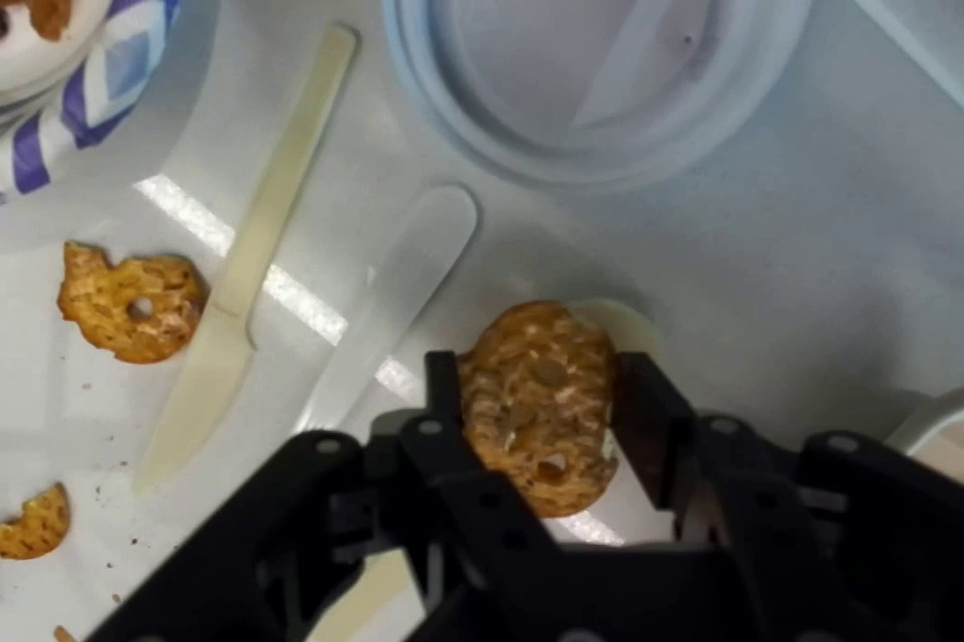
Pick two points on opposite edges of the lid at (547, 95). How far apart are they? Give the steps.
Actual size ≈ 8.1 cm
Endpoints: (413, 95), (763, 95)
Apparent size = 763 − 413 = 350 px
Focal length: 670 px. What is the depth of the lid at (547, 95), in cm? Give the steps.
Depth = focal length × actual size ÷ apparent size = 670 × 8.1 ÷ 350 = 15.5 cm
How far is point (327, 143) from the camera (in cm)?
17.6
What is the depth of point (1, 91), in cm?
17.5
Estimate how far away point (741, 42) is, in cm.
15.5
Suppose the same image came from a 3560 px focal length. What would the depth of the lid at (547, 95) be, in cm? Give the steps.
Depth = focal length × actual size ÷ apparent size = 3560 × 8.1 ÷ 350 = 82.4 cm
